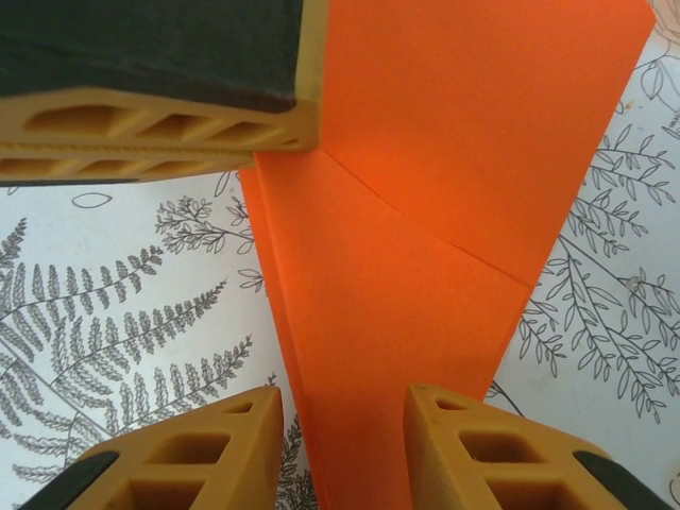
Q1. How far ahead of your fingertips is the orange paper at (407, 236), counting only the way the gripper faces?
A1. approximately 35 mm

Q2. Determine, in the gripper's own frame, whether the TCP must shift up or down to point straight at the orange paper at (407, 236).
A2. up

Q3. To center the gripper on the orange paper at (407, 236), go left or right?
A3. right

